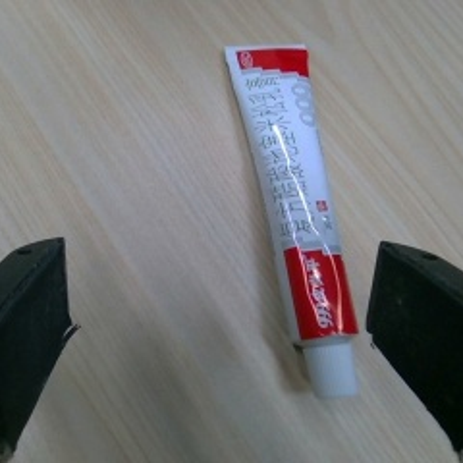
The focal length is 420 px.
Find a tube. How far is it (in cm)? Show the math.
Position in the image: (267, 68)
Edges: (265, 48), (328, 397)
Size in pixels = sqrt((328 - 265)**2 + (397 - 48)**2) = 355 px
Actual size ~ 13.3 cm
Distance from the camera = focal length * actual size / size in pixels = 420 * 13.3 / 355 = 15.7 cm
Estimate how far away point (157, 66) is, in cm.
16.6
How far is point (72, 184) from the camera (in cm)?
14.6
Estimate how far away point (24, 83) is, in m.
0.152
